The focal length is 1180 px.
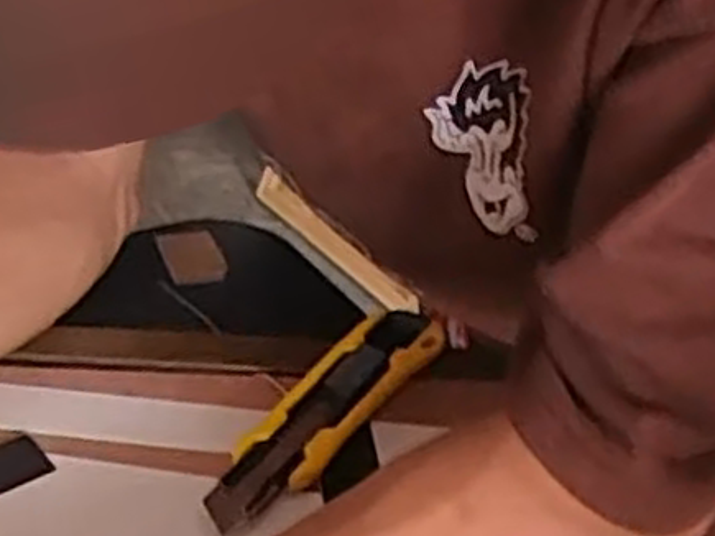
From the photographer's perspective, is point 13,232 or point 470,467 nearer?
point 470,467

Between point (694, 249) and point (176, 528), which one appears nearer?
point (694, 249)

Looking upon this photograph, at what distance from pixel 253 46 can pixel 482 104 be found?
0.312 feet

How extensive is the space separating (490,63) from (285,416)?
0.524 feet

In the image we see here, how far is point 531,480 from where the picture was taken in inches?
15.18

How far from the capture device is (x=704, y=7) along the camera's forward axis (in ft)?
1.121

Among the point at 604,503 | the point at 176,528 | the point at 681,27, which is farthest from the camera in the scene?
the point at 176,528

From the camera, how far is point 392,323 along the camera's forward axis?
1.775ft

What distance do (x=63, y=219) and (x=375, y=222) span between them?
144 millimetres

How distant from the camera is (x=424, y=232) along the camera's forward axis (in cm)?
54.7

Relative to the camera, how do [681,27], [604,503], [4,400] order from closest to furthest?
[681,27]
[604,503]
[4,400]

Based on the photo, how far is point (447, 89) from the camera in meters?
0.466

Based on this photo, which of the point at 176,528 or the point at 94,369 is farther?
the point at 94,369

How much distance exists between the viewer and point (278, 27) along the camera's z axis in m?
0.434

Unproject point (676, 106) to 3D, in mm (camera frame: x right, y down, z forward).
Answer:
(96, -49, 365)

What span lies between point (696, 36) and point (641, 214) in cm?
5.5

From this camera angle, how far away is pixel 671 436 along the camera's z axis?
386mm

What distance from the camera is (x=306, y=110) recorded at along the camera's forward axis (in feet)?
1.614

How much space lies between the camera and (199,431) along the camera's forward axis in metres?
0.487

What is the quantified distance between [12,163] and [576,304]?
259mm

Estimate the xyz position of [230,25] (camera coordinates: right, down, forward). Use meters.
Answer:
(-0.046, -0.088, 0.427)

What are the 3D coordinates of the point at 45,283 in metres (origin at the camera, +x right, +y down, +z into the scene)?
(-0.135, 0.007, 0.505)
